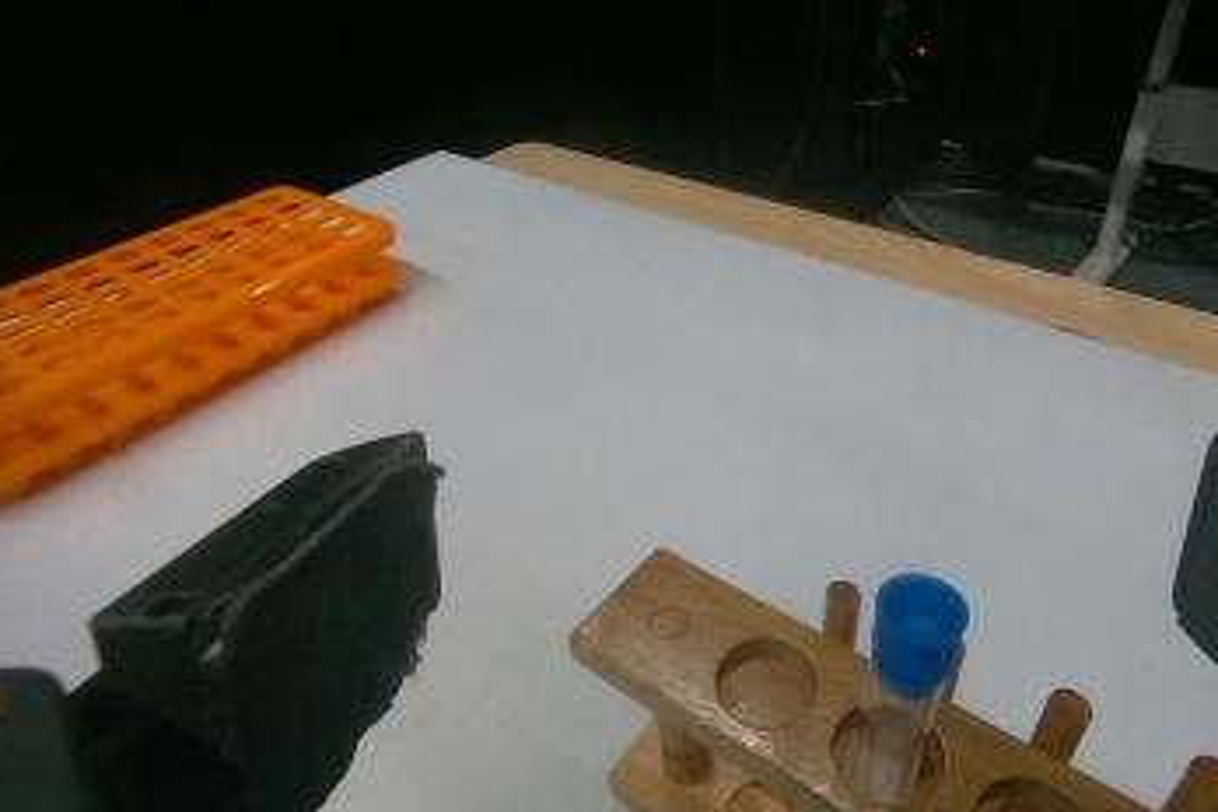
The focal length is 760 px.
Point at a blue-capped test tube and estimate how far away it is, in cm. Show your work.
Pixel: (922, 621)
Endpoints: (867, 684), (940, 694)
Size in pixels = sqrt((940 - 867)^2 + (694 - 684)^2) = 74 px
Real size: about 1.3 cm
Distance from the camera = focal length * real size / size in pixels = 760 * 1.3 / 74 = 13.4 cm
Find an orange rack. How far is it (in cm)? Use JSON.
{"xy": [138, 327], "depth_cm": 37.4}
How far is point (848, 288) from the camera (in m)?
0.463
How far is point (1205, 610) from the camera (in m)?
0.083
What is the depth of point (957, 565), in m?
0.298
